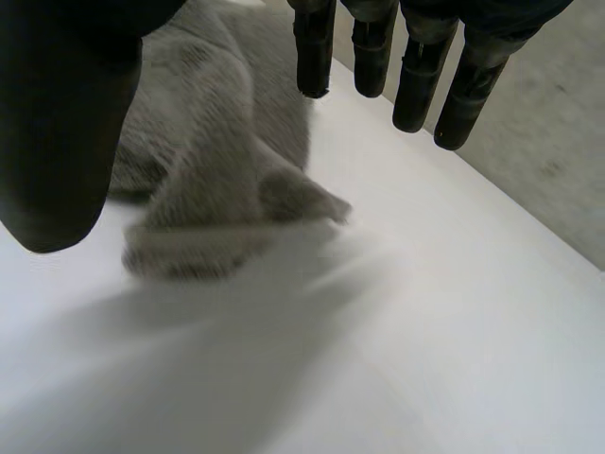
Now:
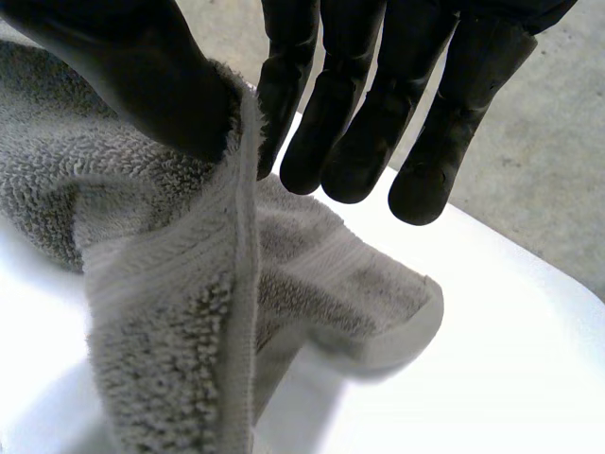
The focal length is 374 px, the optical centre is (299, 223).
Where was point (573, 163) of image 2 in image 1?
out of view
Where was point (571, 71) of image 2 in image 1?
out of view
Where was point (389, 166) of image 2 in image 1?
[538, 220]
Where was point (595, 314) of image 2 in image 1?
out of view
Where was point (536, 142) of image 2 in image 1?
out of view
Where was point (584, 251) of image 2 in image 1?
out of view
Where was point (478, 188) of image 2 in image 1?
out of view
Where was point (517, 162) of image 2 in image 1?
out of view
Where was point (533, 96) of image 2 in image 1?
out of view
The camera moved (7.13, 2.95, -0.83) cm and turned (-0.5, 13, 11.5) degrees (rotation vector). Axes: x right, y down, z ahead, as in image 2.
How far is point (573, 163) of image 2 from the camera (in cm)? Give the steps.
Same point in image 1: out of view, so can't triangulate
Depth ~ 57.3 cm
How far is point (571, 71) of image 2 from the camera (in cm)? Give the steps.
Same point in image 1: out of view, so can't triangulate
Depth ~ 54.1 cm
